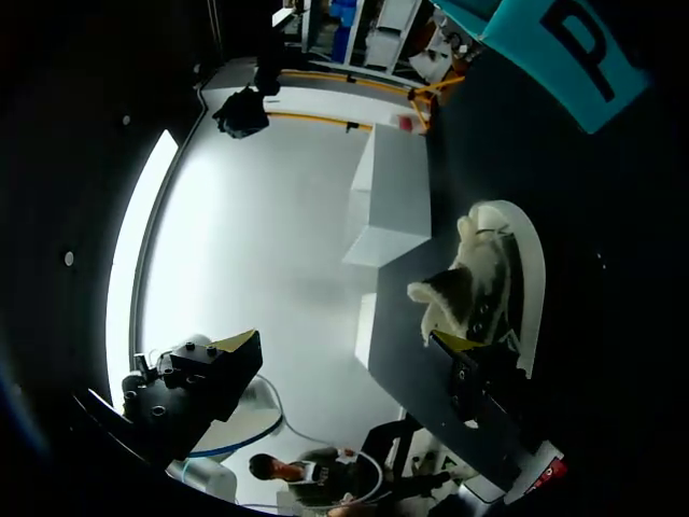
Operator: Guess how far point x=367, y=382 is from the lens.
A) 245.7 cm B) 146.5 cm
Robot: B
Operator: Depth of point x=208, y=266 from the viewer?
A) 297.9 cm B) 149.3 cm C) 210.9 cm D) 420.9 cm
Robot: B
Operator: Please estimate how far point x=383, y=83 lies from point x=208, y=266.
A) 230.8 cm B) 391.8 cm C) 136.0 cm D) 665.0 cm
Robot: A
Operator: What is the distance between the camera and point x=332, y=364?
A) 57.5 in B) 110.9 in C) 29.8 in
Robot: A
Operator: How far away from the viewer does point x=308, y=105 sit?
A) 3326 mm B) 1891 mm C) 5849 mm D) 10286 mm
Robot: B
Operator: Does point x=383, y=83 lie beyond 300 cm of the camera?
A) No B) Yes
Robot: A
